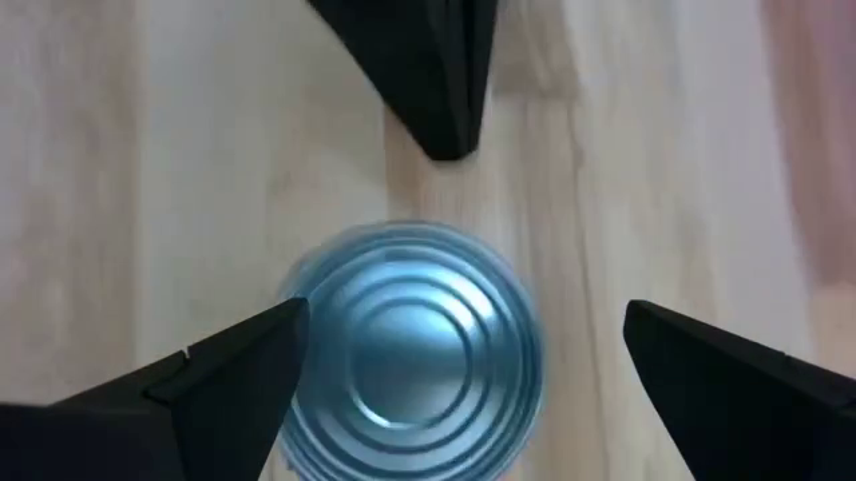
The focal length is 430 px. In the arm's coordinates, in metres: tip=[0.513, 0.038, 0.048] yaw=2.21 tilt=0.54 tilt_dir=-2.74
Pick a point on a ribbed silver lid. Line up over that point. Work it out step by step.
Ribbed silver lid: pixel (408, 353)
Going straight down, the gripper lands at: (454, 317)
Offset right in the picture ≈ -0.014 m
Offset up in the picture ≈ -0.011 m
Picture right, in the arm's axes = (cos(yaw), sin(yaw)) = (cos(2.21), sin(2.21)) = (-0.597, 0.803)
Picture up, in the arm's axes = (-sin(yaw), cos(yaw)) = (-0.803, -0.597)
Move = offset right × picture right + offset up × picture up = -0.014 × (-0.597, 0.803) + (-0.011) × (-0.803, -0.597) = (0.017, -0.005) m
New position = tip + move = (0.513, 0.038) + (0.017, -0.005) = (0.530, 0.033) m
Length of the move = √(0.017² + (-0.005)²) = 0.018 m
Lined up before the move (within 0.02 m)? 0.018 < 0.02, so yes
